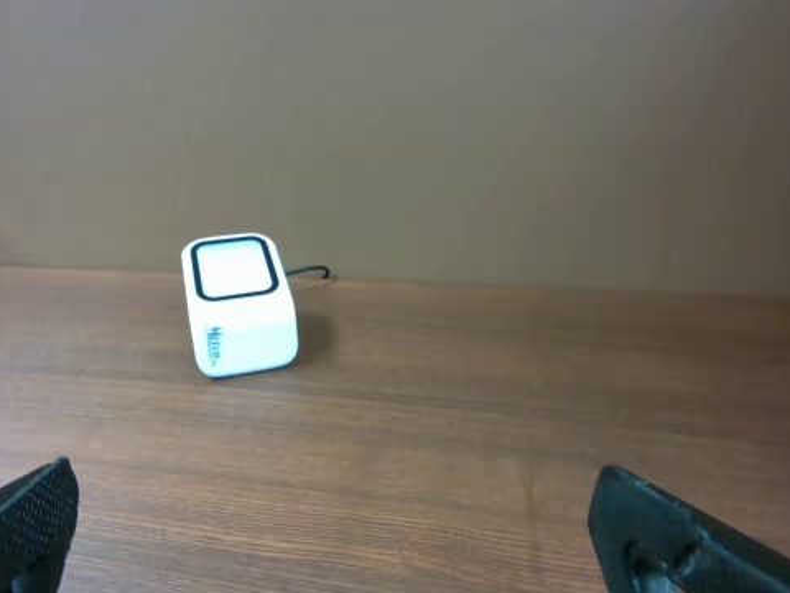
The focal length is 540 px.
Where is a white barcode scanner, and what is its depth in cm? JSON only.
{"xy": [237, 294], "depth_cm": 46.1}
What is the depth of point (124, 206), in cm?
65.2
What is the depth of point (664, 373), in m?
0.453
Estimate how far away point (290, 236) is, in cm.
63.5
